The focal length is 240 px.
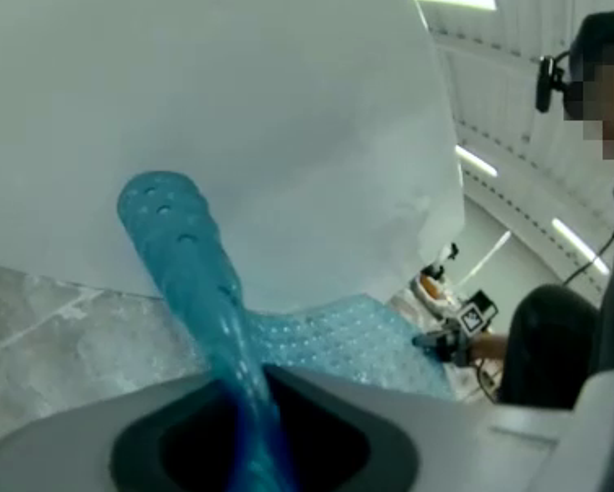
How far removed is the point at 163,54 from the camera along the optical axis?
191mm

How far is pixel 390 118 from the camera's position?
0.437 metres

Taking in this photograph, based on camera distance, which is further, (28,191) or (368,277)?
(368,277)

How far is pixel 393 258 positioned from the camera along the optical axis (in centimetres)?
87.5

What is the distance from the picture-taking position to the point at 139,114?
214mm

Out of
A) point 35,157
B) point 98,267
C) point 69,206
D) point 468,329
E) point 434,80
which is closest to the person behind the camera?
point 35,157

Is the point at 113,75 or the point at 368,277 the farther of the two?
the point at 368,277

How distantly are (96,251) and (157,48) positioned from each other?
0.934 ft

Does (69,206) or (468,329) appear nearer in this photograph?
(69,206)

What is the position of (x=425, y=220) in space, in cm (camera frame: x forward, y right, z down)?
(83.5, 40.6, -8.4)

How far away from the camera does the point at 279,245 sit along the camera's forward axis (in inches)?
19.69

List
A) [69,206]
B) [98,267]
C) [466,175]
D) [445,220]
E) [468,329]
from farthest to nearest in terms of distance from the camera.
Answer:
[466,175] → [445,220] → [468,329] → [98,267] → [69,206]

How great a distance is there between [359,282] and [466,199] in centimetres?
761.8

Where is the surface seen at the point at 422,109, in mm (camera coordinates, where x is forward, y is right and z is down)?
(475, 251, -277)

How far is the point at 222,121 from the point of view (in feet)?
0.915

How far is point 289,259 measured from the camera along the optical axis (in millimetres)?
554

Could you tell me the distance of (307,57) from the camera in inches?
11.16

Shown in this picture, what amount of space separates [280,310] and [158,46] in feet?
2.099

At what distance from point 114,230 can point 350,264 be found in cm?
61.4

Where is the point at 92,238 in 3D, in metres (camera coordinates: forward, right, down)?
(0.257, -0.294, -0.011)

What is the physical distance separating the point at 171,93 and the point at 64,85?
0.391 ft

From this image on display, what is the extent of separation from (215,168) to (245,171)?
46mm

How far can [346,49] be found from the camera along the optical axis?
307 mm
